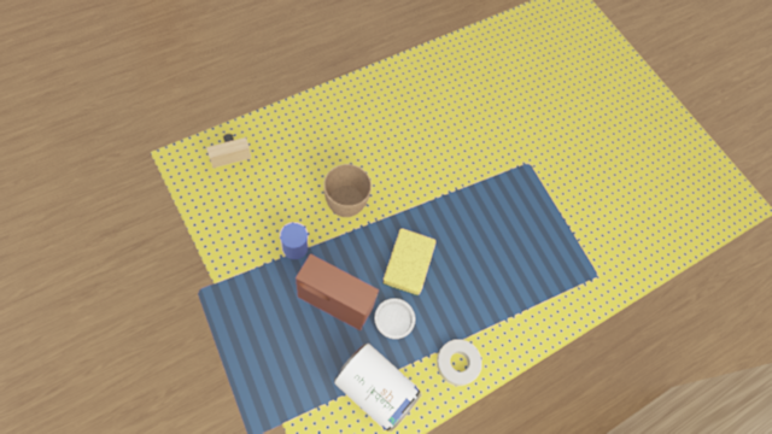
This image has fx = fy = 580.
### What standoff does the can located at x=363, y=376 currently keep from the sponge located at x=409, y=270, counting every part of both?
0.108 meters

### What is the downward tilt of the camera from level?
65°

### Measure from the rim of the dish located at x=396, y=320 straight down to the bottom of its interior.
0.012 meters

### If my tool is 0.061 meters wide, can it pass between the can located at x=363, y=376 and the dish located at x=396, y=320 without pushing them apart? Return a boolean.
False

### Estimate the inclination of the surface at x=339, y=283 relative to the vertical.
90°

